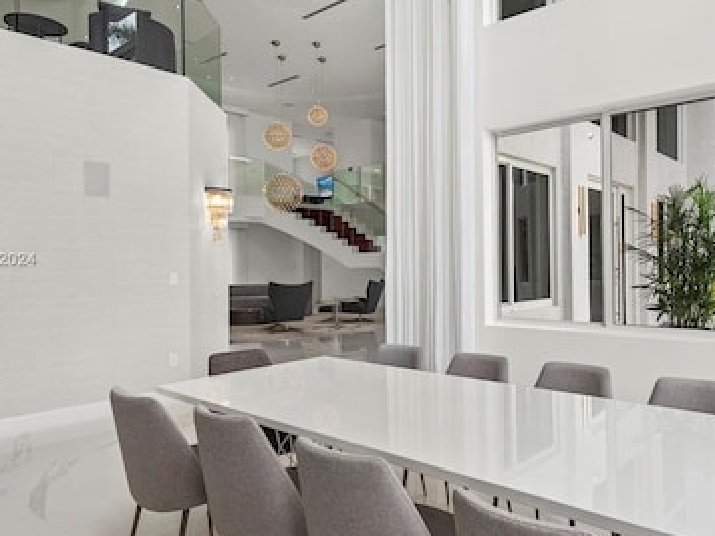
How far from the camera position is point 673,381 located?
2605mm

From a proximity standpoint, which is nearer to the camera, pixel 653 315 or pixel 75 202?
pixel 653 315

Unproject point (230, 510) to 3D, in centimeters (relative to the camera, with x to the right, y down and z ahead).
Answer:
(-42, 83, 214)

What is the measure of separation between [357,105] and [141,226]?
9.74 m

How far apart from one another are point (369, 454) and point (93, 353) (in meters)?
4.67

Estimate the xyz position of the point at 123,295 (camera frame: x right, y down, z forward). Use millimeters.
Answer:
(-2226, 261, 6151)

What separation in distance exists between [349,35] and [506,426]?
9224 mm

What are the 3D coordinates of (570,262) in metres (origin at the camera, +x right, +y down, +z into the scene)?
(1.64, -0.04, 4.46)

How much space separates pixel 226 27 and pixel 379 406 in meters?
8.96

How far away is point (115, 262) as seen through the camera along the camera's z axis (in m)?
6.10

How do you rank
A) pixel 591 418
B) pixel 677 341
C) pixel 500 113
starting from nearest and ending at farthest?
1. pixel 591 418
2. pixel 677 341
3. pixel 500 113

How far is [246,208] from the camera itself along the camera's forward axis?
1254cm

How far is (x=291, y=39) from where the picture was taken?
1047 cm

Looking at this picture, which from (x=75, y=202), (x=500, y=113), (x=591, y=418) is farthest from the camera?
(x=75, y=202)

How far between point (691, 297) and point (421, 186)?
2.24m

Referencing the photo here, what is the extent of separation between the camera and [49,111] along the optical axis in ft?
18.7

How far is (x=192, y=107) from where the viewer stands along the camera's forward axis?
6907mm

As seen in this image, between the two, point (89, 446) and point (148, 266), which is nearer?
point (89, 446)

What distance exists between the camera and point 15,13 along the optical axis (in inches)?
221

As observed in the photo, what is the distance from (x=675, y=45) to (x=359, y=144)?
13127 mm

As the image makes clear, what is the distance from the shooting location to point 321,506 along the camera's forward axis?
1.71m

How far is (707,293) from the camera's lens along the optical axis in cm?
359
